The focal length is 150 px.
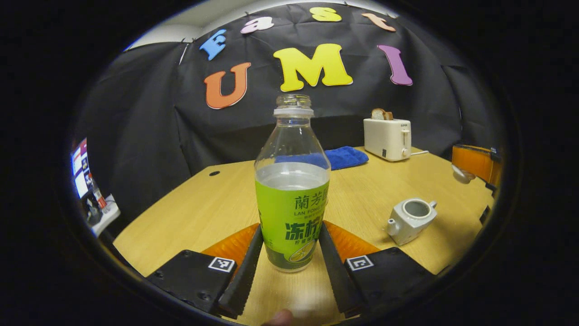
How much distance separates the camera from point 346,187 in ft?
0.969

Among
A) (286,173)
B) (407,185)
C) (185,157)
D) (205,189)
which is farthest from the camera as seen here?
(185,157)

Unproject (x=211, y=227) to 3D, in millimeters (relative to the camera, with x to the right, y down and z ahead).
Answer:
(-146, 131, 224)

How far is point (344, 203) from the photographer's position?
0.241 m

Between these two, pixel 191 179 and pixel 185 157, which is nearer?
pixel 191 179

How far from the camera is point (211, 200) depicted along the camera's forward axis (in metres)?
0.327

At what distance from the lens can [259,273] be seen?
0.420 ft

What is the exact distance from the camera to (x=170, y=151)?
58.8cm

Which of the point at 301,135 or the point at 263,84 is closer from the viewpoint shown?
the point at 301,135

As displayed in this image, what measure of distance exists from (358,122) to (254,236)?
0.608m

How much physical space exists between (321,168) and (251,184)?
1.109ft

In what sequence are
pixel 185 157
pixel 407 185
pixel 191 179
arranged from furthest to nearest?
1. pixel 185 157
2. pixel 191 179
3. pixel 407 185

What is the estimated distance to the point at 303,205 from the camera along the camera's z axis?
0.296ft

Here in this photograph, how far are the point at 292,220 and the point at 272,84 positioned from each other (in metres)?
0.635

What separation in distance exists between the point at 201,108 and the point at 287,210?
0.785 metres

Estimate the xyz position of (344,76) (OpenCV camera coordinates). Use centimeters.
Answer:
(23.9, -43.0, 47.0)

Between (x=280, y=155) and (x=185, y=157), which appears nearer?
(x=280, y=155)

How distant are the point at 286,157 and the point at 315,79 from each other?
0.584m

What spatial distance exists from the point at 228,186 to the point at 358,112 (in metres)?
0.587

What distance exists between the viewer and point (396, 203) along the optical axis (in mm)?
202

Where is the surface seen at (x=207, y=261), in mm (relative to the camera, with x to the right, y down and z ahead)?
(-50, 67, 60)

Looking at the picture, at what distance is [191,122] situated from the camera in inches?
24.66

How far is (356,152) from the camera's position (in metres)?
0.435
